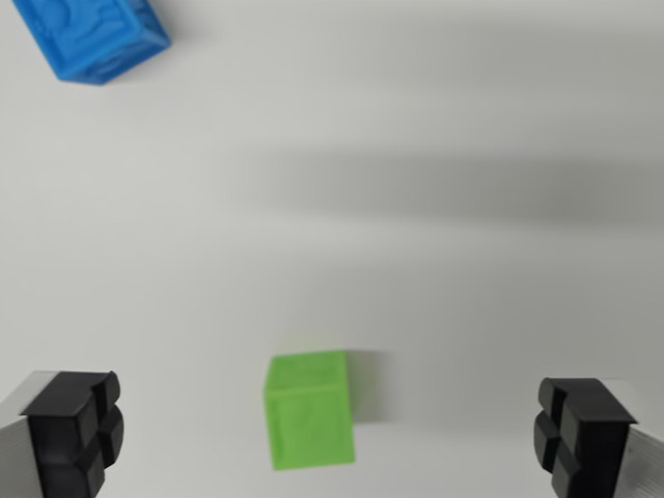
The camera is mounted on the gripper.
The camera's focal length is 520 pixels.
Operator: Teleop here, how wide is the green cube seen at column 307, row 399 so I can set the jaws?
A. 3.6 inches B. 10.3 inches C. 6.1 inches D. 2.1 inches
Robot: D
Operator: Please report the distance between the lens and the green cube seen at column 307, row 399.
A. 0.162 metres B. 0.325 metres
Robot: B
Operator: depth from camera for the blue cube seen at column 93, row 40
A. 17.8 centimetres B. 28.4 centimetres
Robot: B
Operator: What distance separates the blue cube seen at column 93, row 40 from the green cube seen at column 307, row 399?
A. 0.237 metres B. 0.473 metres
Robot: A
